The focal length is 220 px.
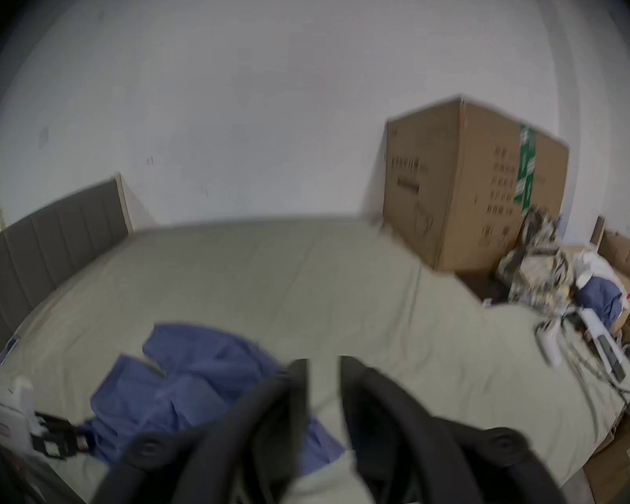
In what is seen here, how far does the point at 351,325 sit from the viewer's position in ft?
1.35

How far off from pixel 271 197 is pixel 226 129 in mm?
415

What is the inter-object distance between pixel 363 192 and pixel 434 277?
0.64 meters

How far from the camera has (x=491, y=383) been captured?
0.816 feet

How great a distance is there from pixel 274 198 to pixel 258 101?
0.49 meters

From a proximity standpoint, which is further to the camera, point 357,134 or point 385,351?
point 357,134

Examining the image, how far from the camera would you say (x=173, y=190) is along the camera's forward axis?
3.437ft

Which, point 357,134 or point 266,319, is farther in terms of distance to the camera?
point 357,134

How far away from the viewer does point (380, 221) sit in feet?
3.31

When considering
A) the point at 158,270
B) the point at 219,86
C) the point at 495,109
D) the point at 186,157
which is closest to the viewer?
the point at 495,109

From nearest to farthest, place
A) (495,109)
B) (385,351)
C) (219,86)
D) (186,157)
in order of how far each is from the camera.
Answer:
(385,351) < (495,109) < (219,86) < (186,157)

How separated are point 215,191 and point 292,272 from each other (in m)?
0.74

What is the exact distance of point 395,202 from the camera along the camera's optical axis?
3.020 feet

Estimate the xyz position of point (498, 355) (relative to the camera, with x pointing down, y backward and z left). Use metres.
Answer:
(0.192, -0.296, -0.345)

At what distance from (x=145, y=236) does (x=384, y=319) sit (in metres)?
1.22

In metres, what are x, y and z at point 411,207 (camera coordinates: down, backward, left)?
(-0.164, -0.749, -0.345)

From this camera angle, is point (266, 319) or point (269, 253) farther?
point (269, 253)

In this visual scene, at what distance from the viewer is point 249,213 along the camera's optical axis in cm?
111.6

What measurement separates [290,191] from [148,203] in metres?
0.86

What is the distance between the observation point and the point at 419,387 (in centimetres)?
27.4

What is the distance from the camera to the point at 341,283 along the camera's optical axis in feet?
1.79

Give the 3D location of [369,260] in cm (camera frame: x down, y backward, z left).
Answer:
(2.4, -65.9, -16.3)

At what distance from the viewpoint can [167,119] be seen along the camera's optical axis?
0.88 m
